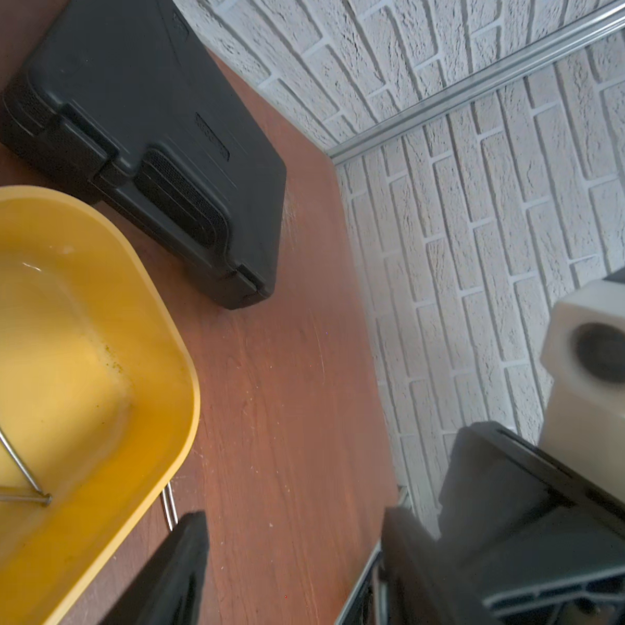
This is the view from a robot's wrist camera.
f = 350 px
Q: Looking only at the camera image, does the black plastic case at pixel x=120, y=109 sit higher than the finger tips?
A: yes
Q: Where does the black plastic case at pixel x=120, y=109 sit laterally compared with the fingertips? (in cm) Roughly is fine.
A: 12 cm to the left
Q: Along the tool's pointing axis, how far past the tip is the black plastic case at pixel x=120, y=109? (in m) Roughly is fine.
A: around 0.20 m
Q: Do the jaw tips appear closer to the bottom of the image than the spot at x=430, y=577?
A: no
